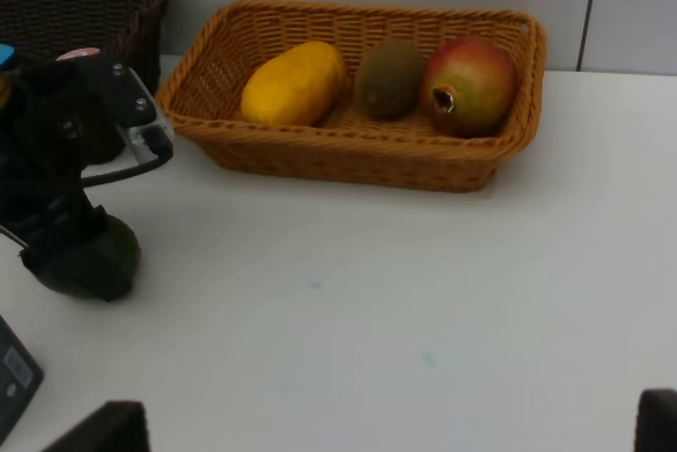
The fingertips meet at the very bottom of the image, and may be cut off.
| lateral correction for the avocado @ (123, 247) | left |
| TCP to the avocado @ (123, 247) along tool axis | 0.359 m |
